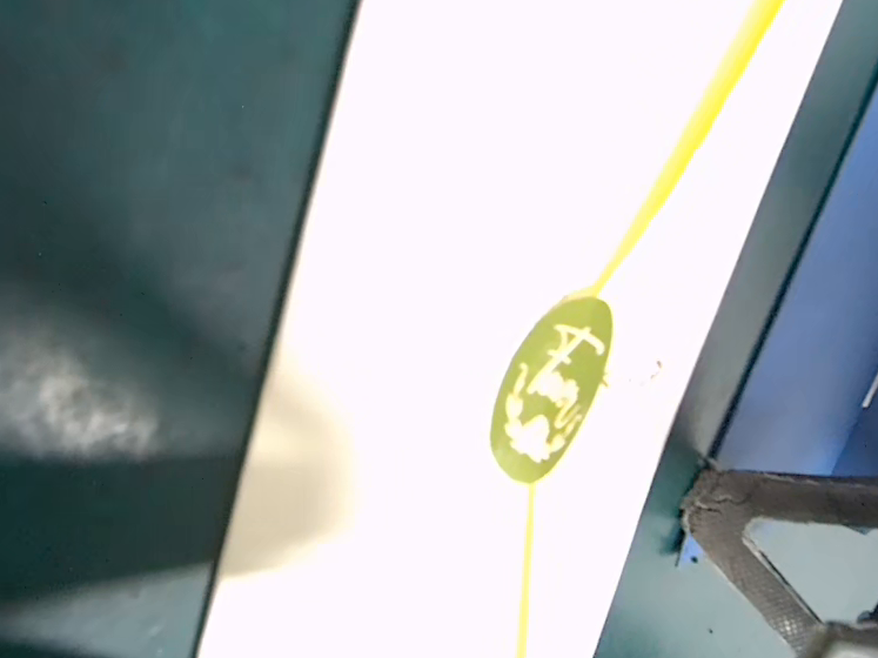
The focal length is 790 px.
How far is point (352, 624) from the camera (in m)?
0.117
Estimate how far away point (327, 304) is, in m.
0.090
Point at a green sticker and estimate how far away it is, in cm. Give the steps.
Pixel: (555, 374)
Edge pixels: (506, 473), (594, 297)
Size in the image = sqrt((594 - 506)^2 + (473 - 297)^2) = 197 px
True size: about 3.1 cm
Distance = focal length * true size / size in the image = 790 * 3.1 / 197 = 12.4 cm
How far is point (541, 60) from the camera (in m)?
0.100
